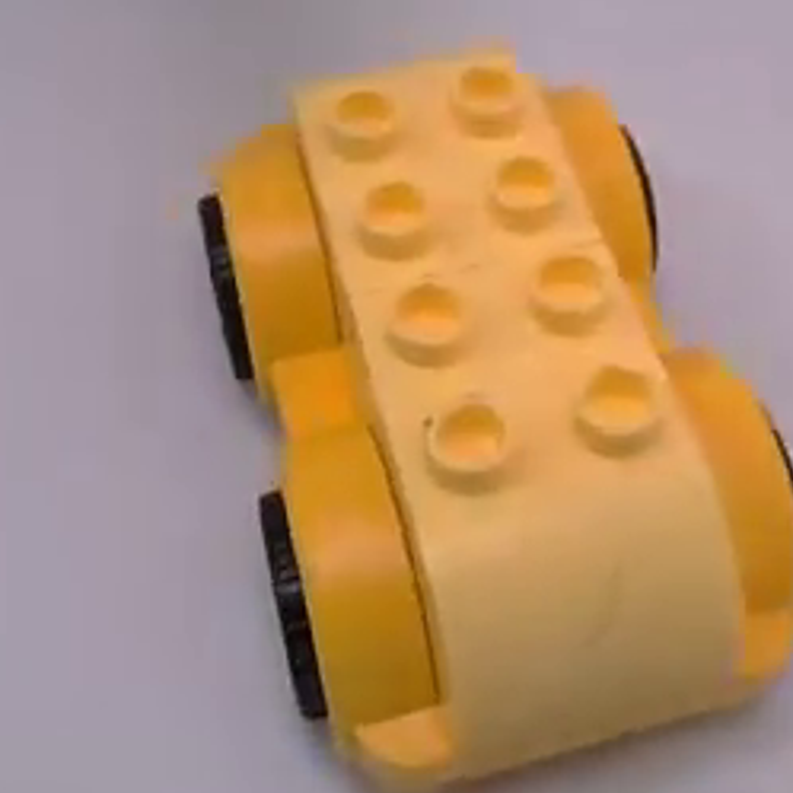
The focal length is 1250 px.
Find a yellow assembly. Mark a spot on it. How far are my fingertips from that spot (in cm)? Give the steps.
Where the fingertips would meet: pixel (477, 699), depth ≈ 9.5 cm
Yellow assembly: pixel (533, 520), depth ≈ 12.6 cm
Ahead = object depth − fingertip depth = 12.6 − 9.5 = 3.1 cm
Right of the fingertips ≈ 0.6 cm
Down from the fingertips ≈ -0.7 cm
Distance = √(ahead² + right² + down²) = √(3.1² + 0.6² + (-0.7)²) = 3.2 cm
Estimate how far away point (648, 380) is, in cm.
13.2
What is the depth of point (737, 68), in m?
0.223
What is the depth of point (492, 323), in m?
0.140
